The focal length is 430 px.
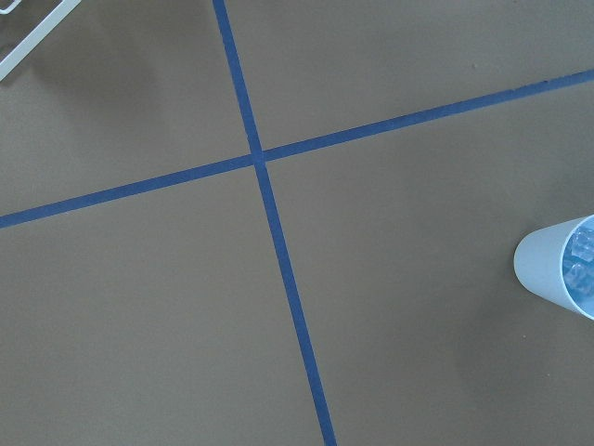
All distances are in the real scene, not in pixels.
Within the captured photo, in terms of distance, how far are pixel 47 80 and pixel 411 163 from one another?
0.324 metres

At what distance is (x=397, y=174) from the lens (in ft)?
1.236

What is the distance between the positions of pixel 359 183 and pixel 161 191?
6.73 inches

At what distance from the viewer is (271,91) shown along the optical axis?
0.377 meters

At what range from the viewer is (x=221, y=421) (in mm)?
367

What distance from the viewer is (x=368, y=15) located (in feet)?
1.250

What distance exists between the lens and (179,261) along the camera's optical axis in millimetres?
370

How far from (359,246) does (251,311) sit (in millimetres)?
108

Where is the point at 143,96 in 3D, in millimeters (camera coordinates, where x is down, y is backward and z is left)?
(-112, -374, 134)

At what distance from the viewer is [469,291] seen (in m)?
0.375

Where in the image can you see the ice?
[582, 264]

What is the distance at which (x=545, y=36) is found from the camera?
0.383 metres

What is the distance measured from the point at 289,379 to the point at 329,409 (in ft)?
0.139

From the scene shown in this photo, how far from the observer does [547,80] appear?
0.382 metres

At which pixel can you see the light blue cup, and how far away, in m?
(557, 275), 0.301 m

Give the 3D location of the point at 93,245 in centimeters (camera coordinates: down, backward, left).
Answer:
(1.7, -36.9, 17.5)
